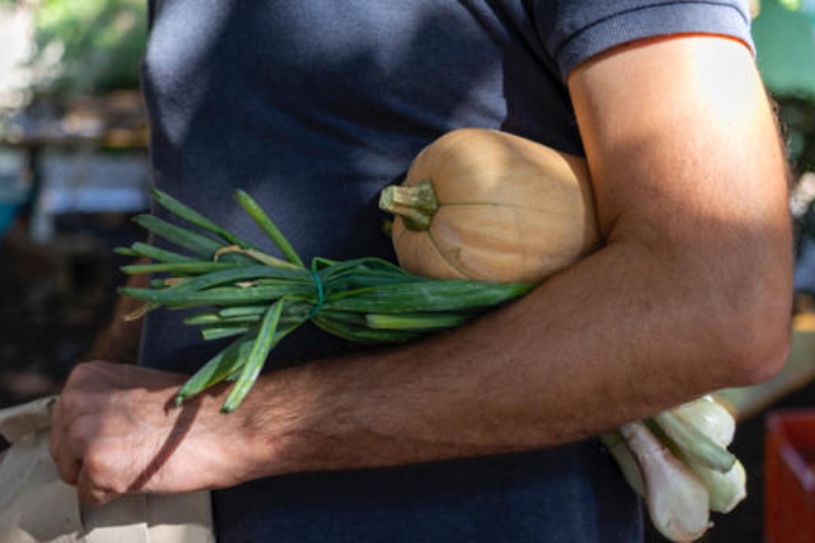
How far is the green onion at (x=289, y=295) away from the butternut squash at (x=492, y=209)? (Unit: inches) 4.8 inches
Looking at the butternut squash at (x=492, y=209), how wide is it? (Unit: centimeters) 11.2 centimeters
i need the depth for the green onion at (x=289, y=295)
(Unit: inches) 28.7 inches
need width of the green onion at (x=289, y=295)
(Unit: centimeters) 10.6 centimeters
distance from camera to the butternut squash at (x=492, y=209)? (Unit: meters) 0.695 meters
